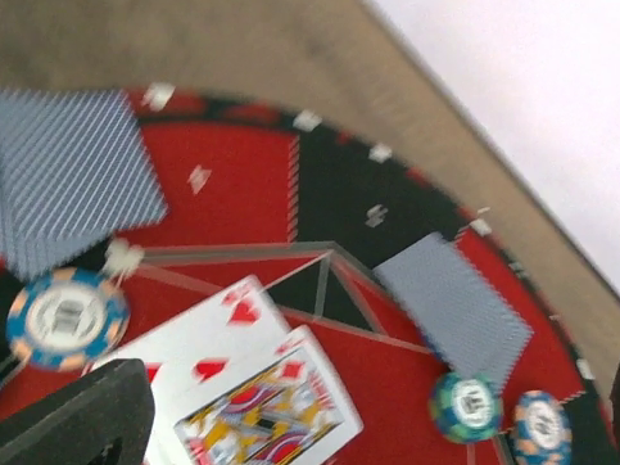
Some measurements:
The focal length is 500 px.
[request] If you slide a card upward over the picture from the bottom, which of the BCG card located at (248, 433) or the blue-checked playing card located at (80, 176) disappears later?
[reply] the blue-checked playing card
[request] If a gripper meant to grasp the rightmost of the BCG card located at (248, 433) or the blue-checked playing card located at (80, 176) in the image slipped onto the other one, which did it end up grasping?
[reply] the blue-checked playing card
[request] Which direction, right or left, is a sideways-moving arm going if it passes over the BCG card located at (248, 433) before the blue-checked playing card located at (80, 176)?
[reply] left
